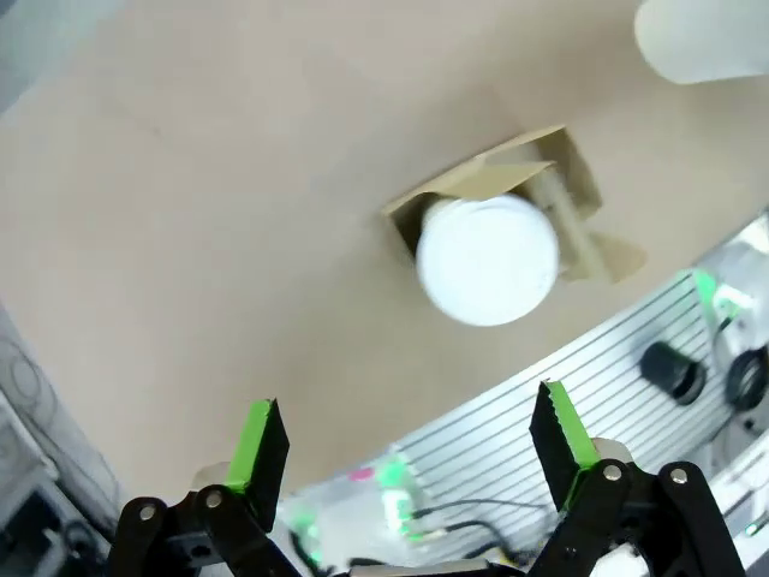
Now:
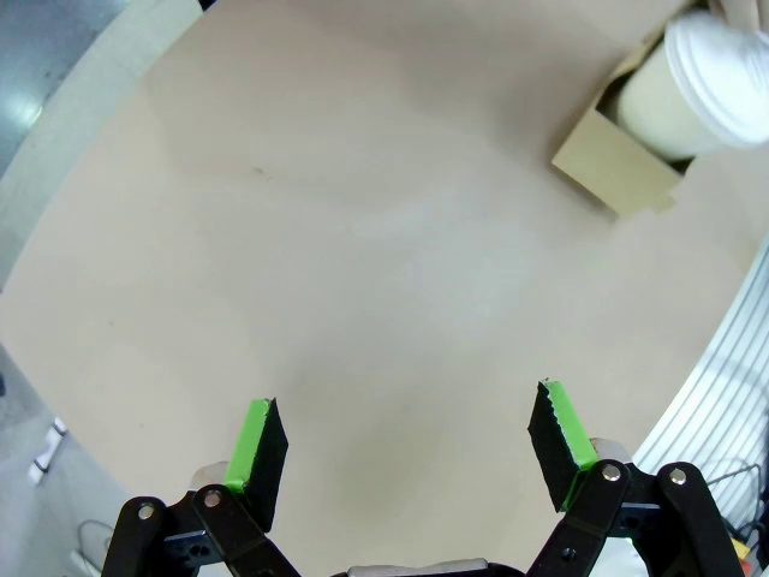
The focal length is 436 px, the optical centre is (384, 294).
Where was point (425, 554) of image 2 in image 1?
[201, 450]
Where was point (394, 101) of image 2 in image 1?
[274, 106]
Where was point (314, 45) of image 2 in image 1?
[233, 35]
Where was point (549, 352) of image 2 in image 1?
[325, 344]
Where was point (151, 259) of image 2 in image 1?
[71, 175]
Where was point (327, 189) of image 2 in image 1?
[199, 163]
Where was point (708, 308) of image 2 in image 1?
[492, 366]
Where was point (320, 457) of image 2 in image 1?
[145, 354]
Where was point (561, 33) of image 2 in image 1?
[459, 82]
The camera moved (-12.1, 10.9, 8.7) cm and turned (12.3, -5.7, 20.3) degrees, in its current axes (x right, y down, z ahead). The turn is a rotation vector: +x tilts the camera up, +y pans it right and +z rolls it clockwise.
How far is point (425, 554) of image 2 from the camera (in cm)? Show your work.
In image 1: (201, 450)
Lens distortion: too large to triangulate
Estimated depth ~ 35.4 cm
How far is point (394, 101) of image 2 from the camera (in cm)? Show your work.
In image 1: (274, 106)
Lens distortion: too large to triangulate
Estimated depth ~ 35.1 cm
